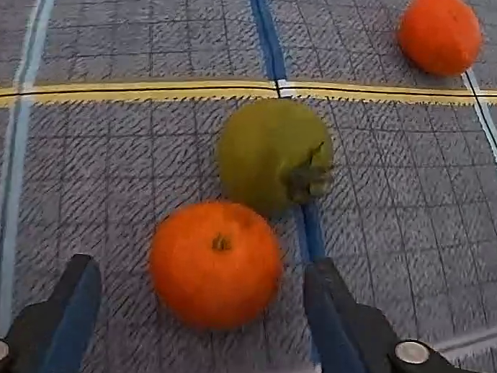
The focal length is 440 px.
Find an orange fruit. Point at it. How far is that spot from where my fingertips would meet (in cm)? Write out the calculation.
Where the fingertips would meet: at (198, 264), depth ≈ 13.1 cm
Orange fruit: at (216, 255), depth ≈ 11.2 cm
Forward = object depth - fingertip depth = 11.2 - 13.1 = -1.9 cm
Right of the fingertips ≈ 0.5 cm
Down from the fingertips ≈ -0.7 cm
Distance = √(forward² + right² + down²) = √((-1.9)² + 0.5² + (-0.7)²) = 2.1 cm
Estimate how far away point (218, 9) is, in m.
0.197
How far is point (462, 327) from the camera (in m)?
0.129
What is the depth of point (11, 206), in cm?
14.4
